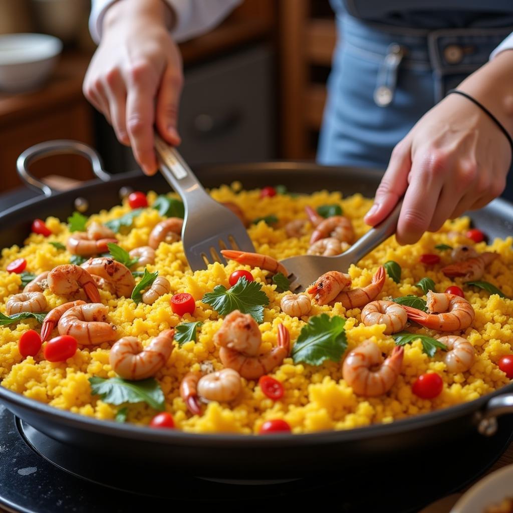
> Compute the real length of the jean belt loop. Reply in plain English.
8.0 cm.
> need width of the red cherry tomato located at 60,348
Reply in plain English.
Roughly 2.1 cm.
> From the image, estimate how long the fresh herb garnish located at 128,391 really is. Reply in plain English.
I'd guess 5.8 cm.
